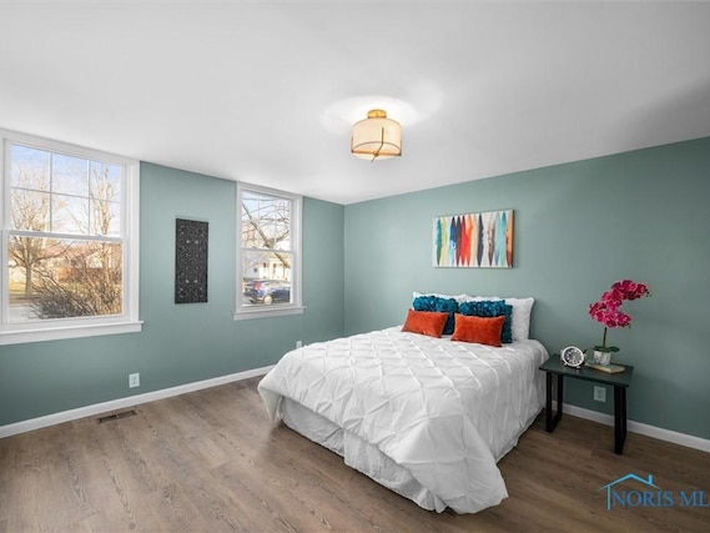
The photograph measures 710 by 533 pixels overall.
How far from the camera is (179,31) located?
1.56m

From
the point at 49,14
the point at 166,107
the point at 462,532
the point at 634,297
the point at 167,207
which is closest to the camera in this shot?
the point at 49,14

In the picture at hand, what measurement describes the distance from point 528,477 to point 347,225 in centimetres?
385

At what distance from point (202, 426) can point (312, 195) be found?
10.1ft

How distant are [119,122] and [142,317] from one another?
5.87ft

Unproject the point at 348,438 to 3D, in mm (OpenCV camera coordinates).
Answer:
(-49, 1151, 2341)

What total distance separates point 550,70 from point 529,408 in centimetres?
253

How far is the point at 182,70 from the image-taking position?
1.84 m

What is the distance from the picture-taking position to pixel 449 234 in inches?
164

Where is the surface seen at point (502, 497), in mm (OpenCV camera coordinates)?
(772, 1220, 1890)

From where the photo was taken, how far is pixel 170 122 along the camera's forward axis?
8.13 feet

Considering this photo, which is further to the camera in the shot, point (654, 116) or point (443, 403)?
point (654, 116)

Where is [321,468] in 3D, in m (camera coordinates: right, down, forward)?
(-0.23, 1.35, 2.33)

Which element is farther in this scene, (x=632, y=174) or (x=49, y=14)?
(x=632, y=174)

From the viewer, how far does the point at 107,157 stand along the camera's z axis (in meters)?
3.08

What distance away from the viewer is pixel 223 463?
2343 millimetres

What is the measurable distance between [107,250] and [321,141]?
222 cm

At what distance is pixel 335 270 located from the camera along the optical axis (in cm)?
527

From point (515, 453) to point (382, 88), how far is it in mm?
2667

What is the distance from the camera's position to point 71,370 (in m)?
2.87

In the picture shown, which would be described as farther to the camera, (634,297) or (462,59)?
(634,297)

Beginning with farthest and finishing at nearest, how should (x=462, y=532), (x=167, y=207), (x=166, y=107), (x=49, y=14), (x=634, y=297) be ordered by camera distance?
1. (x=167, y=207)
2. (x=634, y=297)
3. (x=166, y=107)
4. (x=462, y=532)
5. (x=49, y=14)

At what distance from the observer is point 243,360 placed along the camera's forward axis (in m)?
4.11
